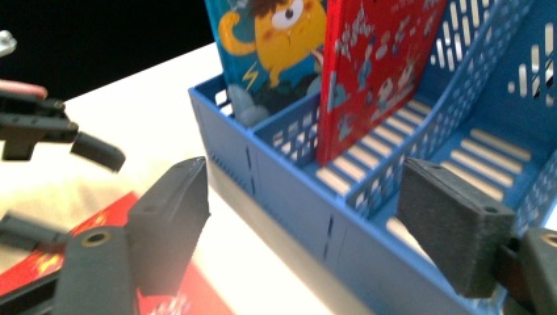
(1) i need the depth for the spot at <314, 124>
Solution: 0.261 m
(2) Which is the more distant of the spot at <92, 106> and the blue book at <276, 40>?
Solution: The spot at <92, 106>
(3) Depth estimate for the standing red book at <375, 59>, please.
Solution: 0.247 m
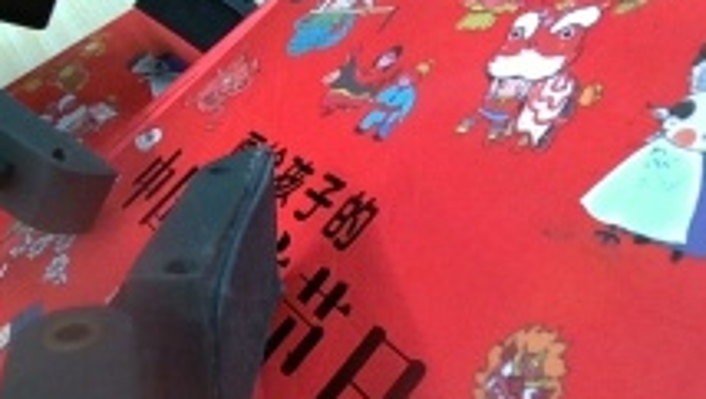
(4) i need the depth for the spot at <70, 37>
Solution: 0.310 m
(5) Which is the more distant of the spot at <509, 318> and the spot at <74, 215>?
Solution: The spot at <74, 215>
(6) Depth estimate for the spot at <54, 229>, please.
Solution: 0.161 m
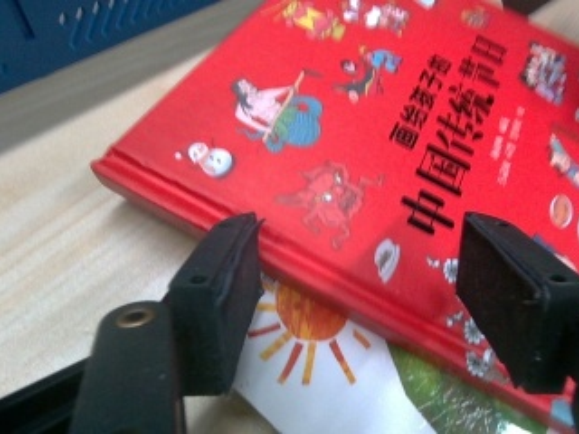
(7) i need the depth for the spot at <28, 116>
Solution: 0.140 m
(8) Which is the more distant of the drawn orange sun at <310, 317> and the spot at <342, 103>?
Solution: The spot at <342, 103>
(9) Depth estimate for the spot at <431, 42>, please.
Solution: 0.160 m
